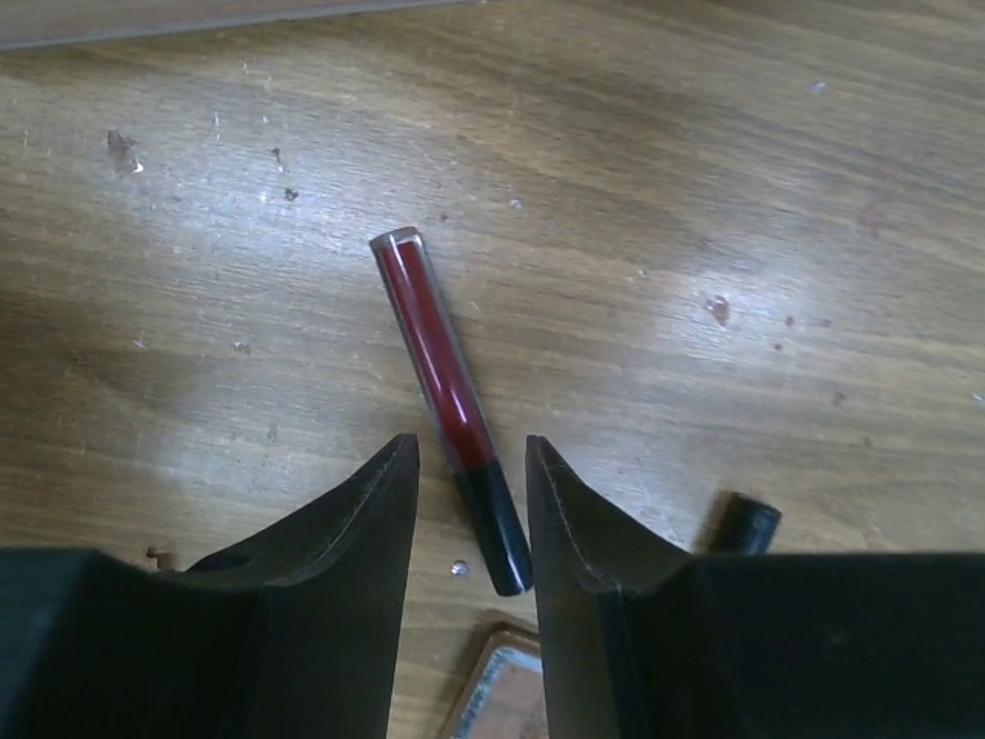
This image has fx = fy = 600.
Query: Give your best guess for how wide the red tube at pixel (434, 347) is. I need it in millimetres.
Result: 12 millimetres
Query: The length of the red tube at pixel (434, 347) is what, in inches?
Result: 4.1 inches
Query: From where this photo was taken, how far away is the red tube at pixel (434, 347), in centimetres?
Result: 16.0 centimetres
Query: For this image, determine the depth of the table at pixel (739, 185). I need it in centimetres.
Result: 17.0 centimetres
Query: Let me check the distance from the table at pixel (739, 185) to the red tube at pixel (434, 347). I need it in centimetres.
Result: 9.7 centimetres
